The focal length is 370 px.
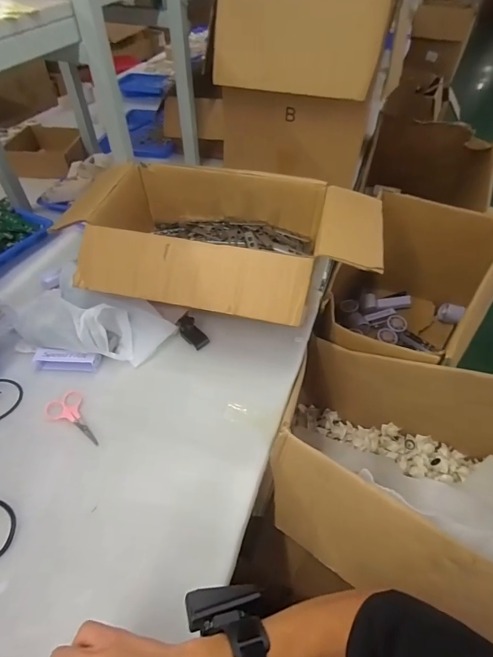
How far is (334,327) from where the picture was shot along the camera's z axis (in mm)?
748

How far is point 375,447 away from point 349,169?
0.69 metres

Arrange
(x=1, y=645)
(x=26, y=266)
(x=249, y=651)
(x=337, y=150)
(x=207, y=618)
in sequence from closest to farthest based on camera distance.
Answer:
(x=249, y=651), (x=207, y=618), (x=1, y=645), (x=26, y=266), (x=337, y=150)

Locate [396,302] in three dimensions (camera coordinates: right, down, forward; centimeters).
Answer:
(46.2, -8.1, 114.9)

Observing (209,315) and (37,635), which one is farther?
(209,315)

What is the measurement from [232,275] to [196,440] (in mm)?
256

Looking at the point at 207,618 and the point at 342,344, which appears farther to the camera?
the point at 342,344

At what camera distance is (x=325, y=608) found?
35.4 cm

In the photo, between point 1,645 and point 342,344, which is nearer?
point 1,645

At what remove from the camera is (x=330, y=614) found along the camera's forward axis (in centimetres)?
35.1

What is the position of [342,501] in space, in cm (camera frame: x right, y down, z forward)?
(13.0, 23.5, 50.5)

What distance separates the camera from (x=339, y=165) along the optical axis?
0.97 meters

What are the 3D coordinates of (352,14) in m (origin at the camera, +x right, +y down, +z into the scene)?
(0.200, -0.592, 0.702)

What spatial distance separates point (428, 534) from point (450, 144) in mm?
1278

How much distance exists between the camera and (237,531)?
0.47m

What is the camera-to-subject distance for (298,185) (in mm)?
713

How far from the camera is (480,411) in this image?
771 mm

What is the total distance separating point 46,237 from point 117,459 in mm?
600

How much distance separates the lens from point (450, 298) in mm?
1090

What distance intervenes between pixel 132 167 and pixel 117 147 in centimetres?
4.4

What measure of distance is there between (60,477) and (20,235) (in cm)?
59.8

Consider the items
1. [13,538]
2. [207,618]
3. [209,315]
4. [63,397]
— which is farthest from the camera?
[209,315]

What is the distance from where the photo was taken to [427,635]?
0.30 metres
